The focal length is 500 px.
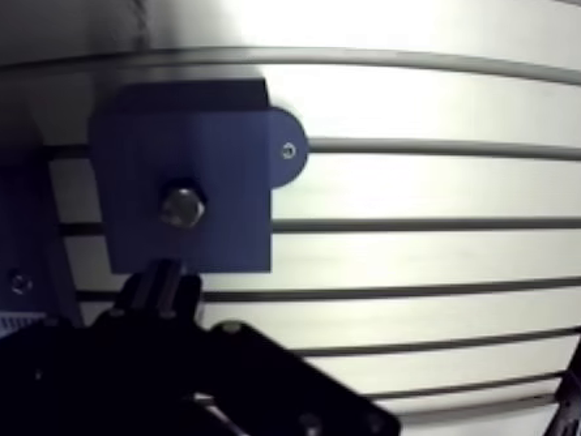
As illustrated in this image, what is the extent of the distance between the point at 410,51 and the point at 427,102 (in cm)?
3.0

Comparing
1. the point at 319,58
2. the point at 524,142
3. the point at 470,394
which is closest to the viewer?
the point at 319,58

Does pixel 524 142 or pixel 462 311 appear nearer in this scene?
pixel 524 142

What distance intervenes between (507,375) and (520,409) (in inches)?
1.75

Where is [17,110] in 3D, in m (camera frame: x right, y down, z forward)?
(-0.153, -0.062, 0.248)

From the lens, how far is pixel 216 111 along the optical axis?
19.1 centimetres

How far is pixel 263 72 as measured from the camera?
0.829ft

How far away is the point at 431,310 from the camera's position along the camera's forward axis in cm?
33.3

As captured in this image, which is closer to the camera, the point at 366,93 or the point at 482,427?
the point at 366,93

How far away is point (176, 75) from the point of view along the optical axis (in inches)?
9.82

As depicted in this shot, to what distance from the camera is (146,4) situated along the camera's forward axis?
0.231 metres

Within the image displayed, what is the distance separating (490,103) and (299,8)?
12.1 cm

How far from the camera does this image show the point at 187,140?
195mm

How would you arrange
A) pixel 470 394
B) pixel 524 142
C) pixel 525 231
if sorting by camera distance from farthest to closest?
pixel 470 394
pixel 525 231
pixel 524 142

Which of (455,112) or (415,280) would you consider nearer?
(455,112)

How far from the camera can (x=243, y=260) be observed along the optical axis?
0.725 ft

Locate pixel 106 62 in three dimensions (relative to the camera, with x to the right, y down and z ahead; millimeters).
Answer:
(-98, -85, 248)

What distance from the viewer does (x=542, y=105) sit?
27.1 centimetres

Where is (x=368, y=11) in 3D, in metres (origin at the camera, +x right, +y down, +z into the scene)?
(0.042, -0.107, 0.242)

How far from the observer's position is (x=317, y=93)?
26.0 cm

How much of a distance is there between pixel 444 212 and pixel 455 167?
0.096 feet

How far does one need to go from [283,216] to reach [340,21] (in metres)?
0.115

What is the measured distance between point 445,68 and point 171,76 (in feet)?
0.493
